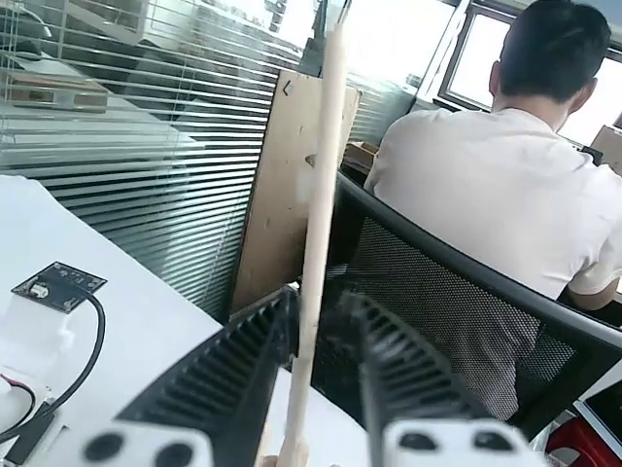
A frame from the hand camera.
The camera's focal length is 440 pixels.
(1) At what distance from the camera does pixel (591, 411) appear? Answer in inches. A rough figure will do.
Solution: 47 in
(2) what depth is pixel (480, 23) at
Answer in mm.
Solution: 2232 mm
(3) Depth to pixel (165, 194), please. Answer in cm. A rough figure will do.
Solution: 105 cm
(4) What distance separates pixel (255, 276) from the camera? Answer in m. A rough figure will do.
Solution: 1.37 m
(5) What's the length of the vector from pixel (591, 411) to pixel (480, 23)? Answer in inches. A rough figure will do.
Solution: 73 in
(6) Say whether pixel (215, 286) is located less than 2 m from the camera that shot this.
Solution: yep
